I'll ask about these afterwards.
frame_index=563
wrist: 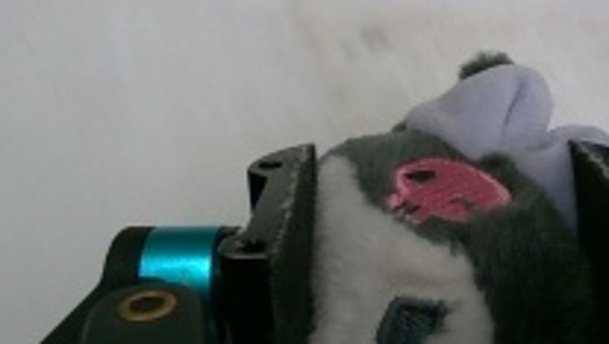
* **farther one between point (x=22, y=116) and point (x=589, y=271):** point (x=22, y=116)
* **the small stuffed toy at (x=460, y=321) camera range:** 0.087 metres
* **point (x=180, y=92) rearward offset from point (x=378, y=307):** 0.104 metres
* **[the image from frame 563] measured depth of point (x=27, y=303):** 0.158 metres
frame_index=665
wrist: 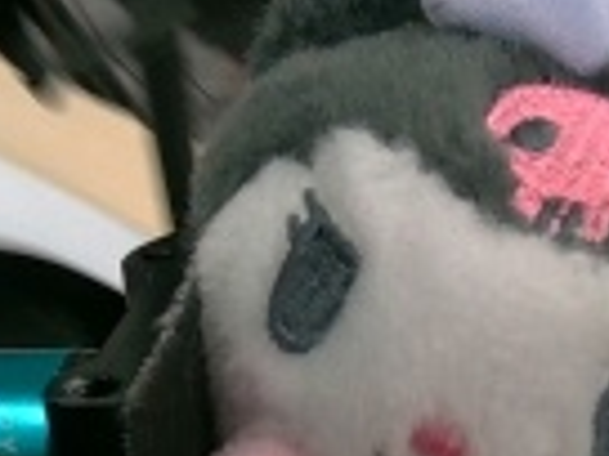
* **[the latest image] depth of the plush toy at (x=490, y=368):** 0.080 metres
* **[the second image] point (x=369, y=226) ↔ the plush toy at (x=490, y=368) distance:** 0.017 metres
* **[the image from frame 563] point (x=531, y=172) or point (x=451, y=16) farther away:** point (x=451, y=16)
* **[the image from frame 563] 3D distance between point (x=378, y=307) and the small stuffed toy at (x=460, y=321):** 0.012 metres
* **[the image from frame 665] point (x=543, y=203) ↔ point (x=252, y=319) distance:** 0.029 metres
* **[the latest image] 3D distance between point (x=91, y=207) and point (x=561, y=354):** 0.363 metres
